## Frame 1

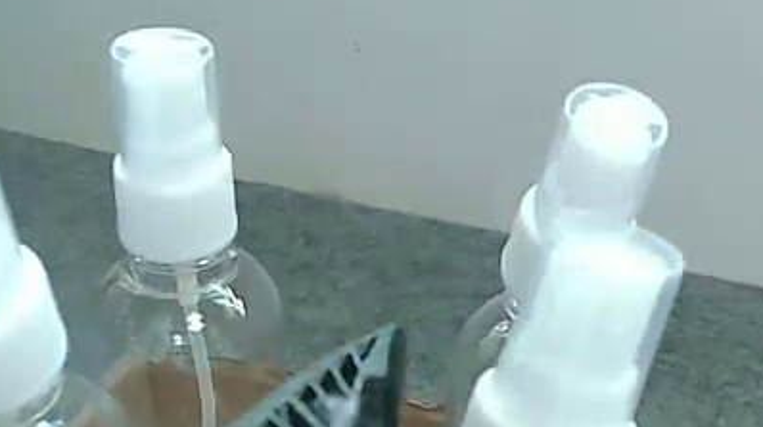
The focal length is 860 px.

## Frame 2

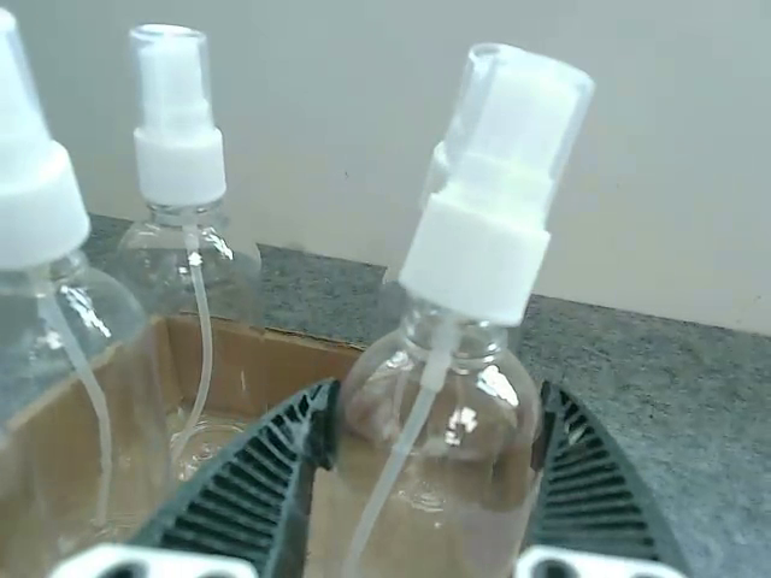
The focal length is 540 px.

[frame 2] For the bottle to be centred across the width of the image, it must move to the right.
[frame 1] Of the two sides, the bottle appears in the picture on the left.
